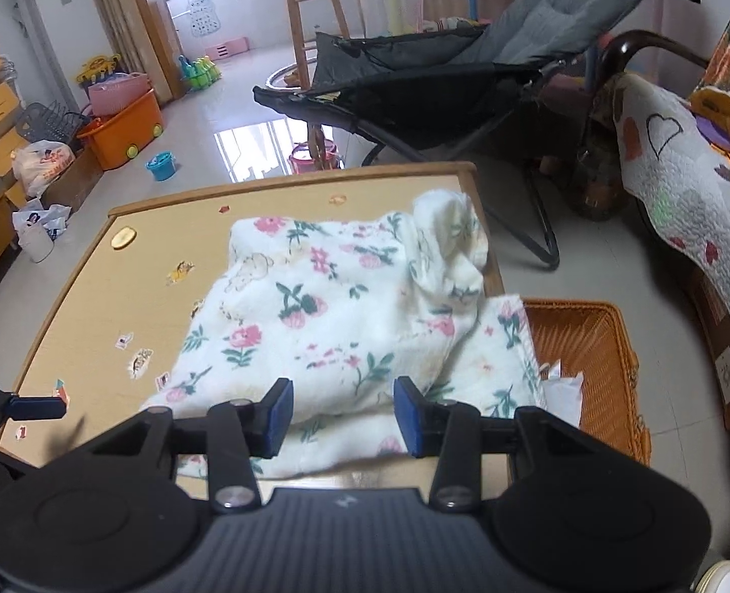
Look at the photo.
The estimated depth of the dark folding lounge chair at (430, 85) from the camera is 0.60 metres.
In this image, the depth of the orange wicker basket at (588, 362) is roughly 0.65 metres.
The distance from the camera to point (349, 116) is 0.66 metres.
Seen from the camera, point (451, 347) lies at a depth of 0.24 metres.
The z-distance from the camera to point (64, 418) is 0.25 metres.
